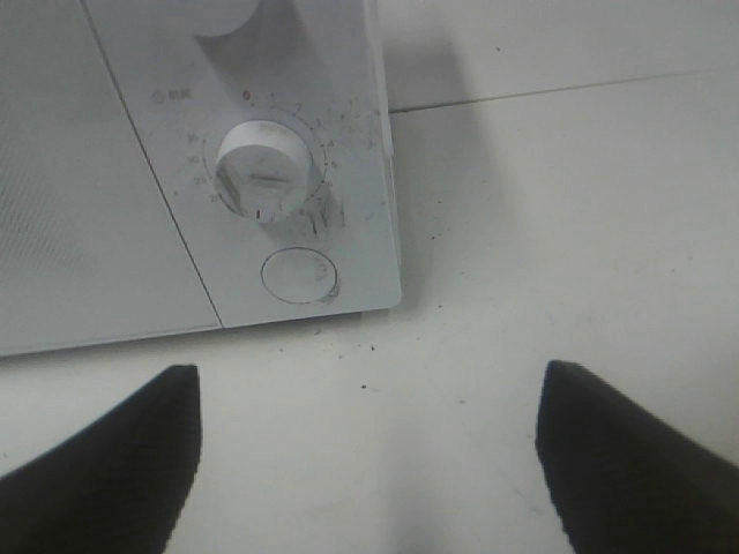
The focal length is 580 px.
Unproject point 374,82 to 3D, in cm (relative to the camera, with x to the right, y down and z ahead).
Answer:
(0.2, -6.4, 21.6)

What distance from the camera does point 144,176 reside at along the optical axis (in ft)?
0.774

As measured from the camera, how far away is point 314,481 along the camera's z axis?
238 millimetres

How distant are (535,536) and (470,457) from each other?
38mm

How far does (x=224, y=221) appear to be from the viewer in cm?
24.9

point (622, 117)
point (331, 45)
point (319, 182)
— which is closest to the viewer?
point (331, 45)

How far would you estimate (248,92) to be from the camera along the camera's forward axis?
0.700 feet

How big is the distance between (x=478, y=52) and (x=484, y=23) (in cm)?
8.9

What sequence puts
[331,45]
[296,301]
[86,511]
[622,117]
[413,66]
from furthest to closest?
1. [413,66]
2. [622,117]
3. [296,301]
4. [331,45]
5. [86,511]

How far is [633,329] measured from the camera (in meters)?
0.286

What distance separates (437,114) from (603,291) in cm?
24.4

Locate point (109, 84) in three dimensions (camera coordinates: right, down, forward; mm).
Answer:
(-95, -62, 212)

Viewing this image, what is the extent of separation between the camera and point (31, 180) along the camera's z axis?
0.781 feet

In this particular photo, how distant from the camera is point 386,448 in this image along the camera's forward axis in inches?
9.70

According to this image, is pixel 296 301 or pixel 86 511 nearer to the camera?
pixel 86 511

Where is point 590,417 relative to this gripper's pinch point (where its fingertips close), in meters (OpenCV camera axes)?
(0.037, -0.004, -0.023)

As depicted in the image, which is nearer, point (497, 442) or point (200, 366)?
point (497, 442)

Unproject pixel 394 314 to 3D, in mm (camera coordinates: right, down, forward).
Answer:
(14, 33, 311)

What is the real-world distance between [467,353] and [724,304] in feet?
0.437

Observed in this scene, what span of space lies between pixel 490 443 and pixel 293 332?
0.385 feet

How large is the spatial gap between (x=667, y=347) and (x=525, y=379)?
0.070 m

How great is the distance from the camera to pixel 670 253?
0.329 m

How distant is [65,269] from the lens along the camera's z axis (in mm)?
268

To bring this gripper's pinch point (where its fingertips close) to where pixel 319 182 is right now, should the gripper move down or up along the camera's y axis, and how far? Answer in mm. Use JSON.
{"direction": "up", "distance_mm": 61}

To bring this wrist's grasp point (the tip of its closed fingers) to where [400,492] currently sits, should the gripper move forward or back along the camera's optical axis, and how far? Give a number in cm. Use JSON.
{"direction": "forward", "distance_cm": 11.0}

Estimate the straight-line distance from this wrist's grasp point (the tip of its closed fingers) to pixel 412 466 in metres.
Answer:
0.132
